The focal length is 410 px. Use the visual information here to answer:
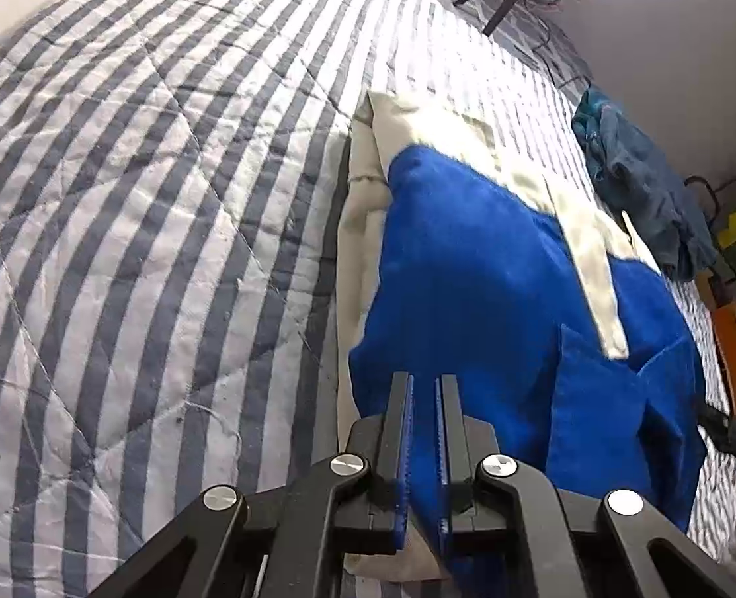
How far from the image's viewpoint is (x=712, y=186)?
1686mm

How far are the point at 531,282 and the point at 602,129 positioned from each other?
0.429m

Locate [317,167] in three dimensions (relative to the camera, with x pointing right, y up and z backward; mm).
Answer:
(-30, 74, -223)

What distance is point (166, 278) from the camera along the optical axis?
157 millimetres

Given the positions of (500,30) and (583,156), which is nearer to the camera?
(583,156)

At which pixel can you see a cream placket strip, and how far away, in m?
[592,276], 0.231 m

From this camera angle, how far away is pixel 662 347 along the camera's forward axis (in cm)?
23.3

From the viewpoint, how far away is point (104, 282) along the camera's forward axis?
141mm

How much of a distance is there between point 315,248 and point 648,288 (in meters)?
0.254

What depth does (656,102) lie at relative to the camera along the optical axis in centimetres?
141.6

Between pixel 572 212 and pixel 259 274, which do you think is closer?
pixel 259 274

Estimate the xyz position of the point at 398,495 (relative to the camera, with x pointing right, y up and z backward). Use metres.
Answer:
(0.005, -0.039, -0.075)

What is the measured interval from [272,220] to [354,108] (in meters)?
0.124

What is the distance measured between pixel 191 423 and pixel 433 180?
14.6 centimetres

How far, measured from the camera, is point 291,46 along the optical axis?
0.260m

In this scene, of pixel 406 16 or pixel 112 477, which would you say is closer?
pixel 112 477

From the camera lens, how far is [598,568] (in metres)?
0.056

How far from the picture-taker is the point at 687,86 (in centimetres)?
127.3
